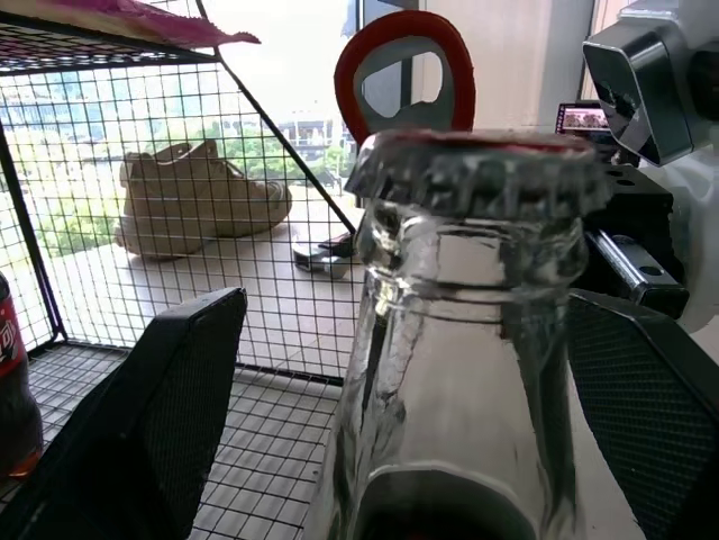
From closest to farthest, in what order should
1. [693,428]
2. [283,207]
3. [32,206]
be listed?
1. [693,428]
2. [32,206]
3. [283,207]

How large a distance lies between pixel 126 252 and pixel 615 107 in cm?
52.8

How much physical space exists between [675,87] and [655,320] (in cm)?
7.2

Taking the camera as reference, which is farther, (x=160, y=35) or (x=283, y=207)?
(x=283, y=207)

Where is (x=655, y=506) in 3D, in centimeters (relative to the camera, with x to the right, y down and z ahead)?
(4.5, 3.7, 6.7)

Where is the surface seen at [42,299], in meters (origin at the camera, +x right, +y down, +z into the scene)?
(-0.254, 0.026, 0.349)

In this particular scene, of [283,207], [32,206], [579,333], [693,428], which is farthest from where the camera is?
[283,207]

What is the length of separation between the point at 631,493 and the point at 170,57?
270mm

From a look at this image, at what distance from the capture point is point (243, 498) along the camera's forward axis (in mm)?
203

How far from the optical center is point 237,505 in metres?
0.200

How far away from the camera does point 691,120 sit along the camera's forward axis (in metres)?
0.117

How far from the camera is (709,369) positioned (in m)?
0.064

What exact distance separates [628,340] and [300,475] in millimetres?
182

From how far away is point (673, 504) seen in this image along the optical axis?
63 mm

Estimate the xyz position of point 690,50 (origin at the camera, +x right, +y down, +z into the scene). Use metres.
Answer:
(0.080, -0.053, 0.107)

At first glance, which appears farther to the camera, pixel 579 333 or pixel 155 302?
pixel 155 302

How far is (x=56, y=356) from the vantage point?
0.327 metres

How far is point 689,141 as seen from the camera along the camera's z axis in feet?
0.392

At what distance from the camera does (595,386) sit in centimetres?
8.3

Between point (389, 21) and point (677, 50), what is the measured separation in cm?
7.2

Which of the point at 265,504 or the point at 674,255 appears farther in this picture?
the point at 265,504

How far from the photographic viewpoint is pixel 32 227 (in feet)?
1.049
